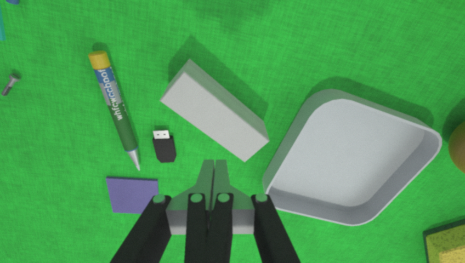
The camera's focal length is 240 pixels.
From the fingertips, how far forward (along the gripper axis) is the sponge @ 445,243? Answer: Projected onto the approach axis, the distance from the fingertips to the sponge @ 445,243 comes to 3.6 inches.
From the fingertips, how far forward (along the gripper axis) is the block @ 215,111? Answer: Projected onto the approach axis, the distance from the fingertips to the block @ 215,111 comes to 2.8 inches.
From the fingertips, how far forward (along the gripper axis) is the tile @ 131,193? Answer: Projected onto the approach axis, the distance from the fingertips to the tile @ 131,193 comes to 3.9 inches.
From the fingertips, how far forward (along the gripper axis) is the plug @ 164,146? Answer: Projected onto the approach axis, the distance from the fingertips to the plug @ 164,146 comes to 3.8 inches.
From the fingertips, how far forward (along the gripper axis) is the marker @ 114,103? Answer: Projected onto the approach axis, the distance from the fingertips to the marker @ 114,103 comes to 3.6 inches.
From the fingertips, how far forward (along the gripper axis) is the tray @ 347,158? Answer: Projected onto the approach axis, the distance from the fingertips to the tray @ 347,158 comes to 4.2 inches.
